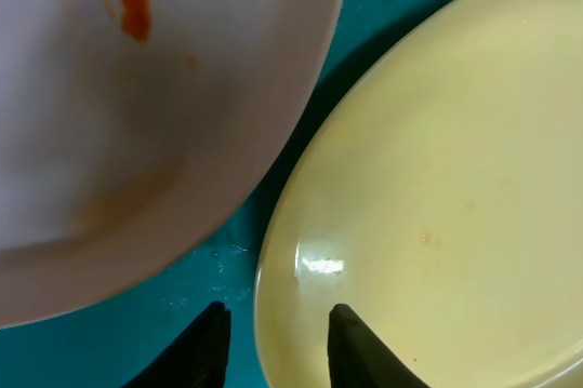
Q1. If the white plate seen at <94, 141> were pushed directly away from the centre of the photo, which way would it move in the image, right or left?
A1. left

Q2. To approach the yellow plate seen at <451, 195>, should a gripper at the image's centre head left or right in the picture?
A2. right

